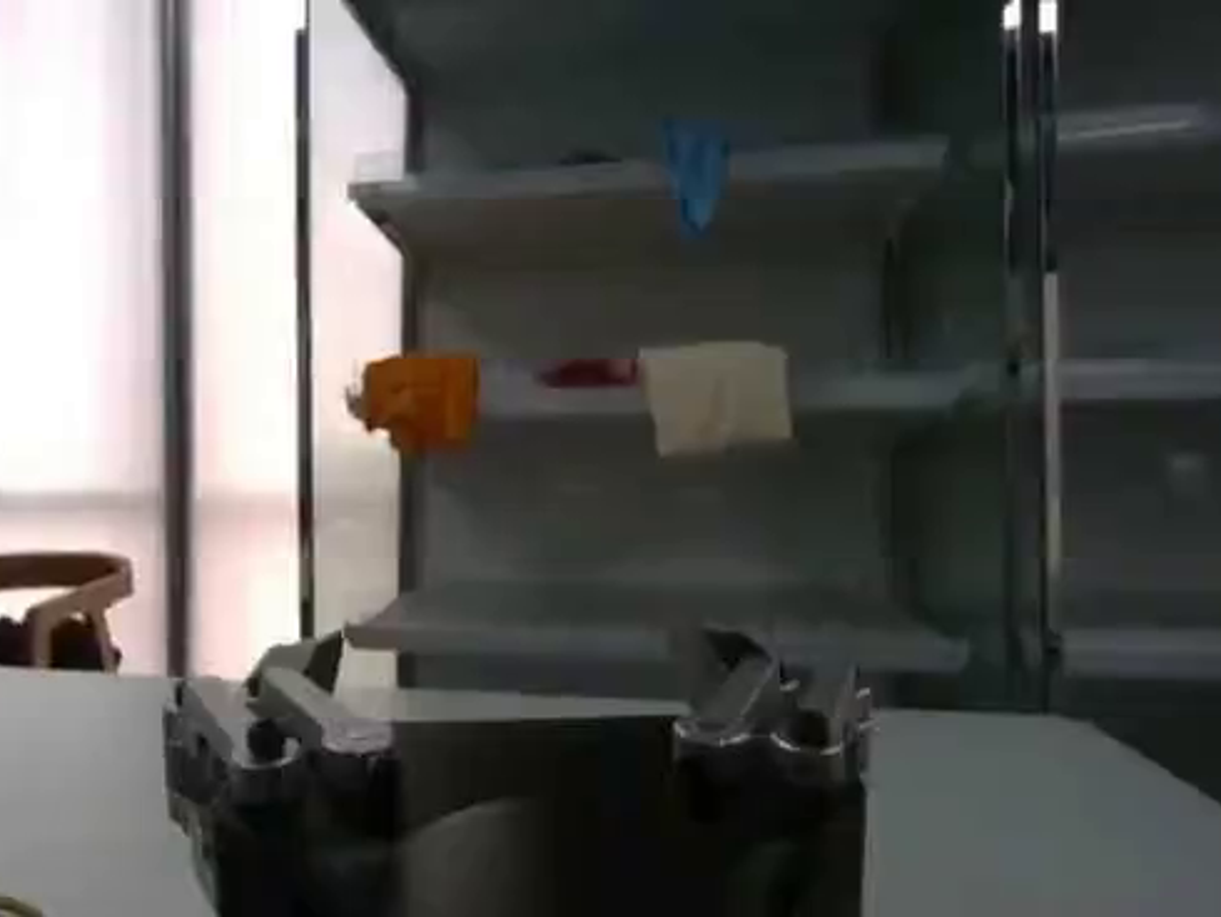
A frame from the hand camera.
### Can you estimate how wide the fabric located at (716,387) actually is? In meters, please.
Just about 0.19m.

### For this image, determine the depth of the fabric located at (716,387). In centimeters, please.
118cm, roughly.

